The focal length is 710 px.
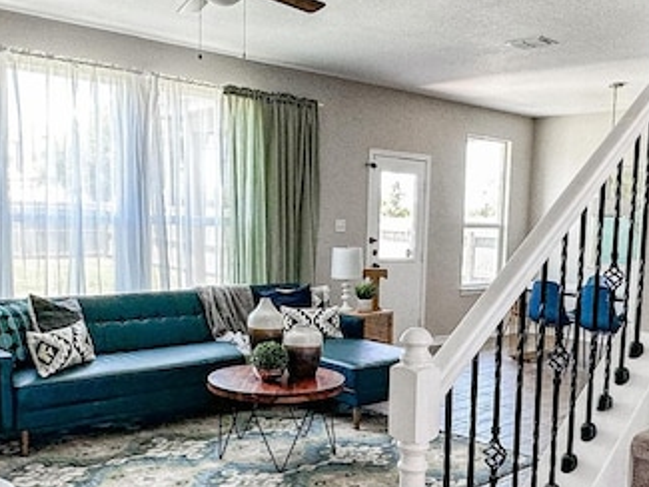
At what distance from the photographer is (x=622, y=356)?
2068 mm

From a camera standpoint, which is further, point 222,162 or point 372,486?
point 222,162

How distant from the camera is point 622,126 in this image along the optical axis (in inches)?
77.2

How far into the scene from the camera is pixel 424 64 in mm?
6467

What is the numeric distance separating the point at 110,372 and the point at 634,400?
347 cm

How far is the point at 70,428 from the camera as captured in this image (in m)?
4.64

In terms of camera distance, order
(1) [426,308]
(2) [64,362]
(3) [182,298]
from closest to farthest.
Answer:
(2) [64,362] → (3) [182,298] → (1) [426,308]

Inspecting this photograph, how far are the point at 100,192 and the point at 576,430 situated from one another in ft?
14.0

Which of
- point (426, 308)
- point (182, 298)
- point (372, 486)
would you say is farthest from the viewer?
point (426, 308)

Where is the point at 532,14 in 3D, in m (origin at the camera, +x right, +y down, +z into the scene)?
(1.39, -1.52, 4.84)

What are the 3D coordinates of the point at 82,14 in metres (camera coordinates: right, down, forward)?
(-1.70, -1.60, 5.21)

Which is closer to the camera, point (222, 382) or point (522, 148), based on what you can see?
point (222, 382)

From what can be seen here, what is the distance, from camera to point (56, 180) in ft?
17.2

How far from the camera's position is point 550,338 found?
28.1 ft

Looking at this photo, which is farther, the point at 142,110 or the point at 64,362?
the point at 142,110

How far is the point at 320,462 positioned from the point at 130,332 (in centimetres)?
192

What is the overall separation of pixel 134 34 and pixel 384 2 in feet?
6.83

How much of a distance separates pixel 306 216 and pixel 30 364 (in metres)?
2.97

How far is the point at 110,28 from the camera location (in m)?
5.51

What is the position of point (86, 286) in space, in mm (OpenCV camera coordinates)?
(-1792, 335, 5429)

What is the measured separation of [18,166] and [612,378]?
432 cm

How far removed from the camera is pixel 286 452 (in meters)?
4.30

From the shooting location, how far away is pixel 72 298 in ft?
16.8
